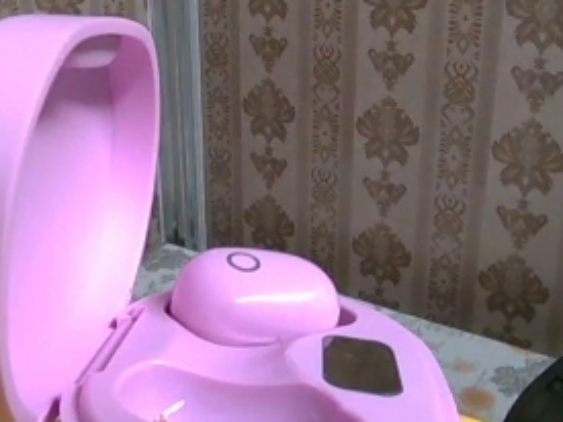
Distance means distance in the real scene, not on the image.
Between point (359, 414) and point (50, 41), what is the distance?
45 mm

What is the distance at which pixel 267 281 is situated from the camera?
0.10 m

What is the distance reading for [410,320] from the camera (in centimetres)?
78.6

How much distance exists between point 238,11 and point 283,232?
25.5 cm

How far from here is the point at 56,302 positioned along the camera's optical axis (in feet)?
0.30

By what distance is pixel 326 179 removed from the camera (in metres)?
0.87

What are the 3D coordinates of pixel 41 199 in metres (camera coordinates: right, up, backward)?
(-0.028, 0.001, -0.091)

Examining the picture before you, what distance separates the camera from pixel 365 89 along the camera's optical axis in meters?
0.80

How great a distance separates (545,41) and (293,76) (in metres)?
0.26

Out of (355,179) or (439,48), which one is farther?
(355,179)

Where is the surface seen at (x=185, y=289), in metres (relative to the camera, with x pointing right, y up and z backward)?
(-0.012, -0.009, -0.096)

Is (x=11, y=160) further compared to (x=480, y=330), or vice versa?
(x=480, y=330)

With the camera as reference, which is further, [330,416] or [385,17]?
[385,17]

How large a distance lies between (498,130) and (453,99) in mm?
51

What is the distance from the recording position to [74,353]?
0.09m

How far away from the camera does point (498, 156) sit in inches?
29.67

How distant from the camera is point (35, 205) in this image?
8.9 centimetres

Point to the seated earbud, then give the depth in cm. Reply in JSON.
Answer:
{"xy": [252, 291], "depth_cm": 9.4}
